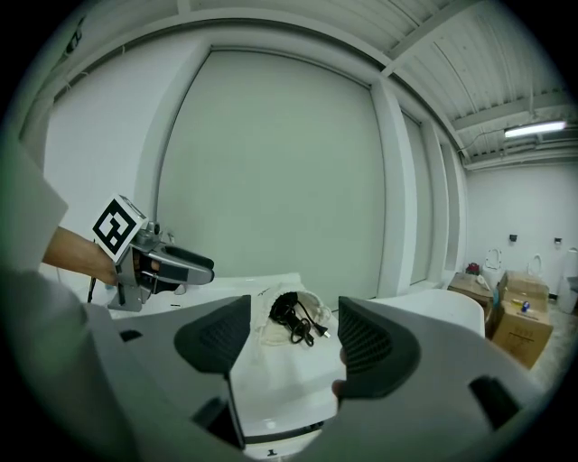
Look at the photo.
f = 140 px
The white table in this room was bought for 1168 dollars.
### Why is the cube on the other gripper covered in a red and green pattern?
The pattern on the cube is actually black and white, not red and green.

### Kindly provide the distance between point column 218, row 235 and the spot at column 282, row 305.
It's about 19.3 inches.

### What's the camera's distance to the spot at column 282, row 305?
Looks like 14.6 inches.

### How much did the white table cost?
1168 dollars

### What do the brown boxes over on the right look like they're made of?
They look like they're made of cardboard.

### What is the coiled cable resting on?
It is resting on a crumpled, cream-coloured fabric-like item on the white table.

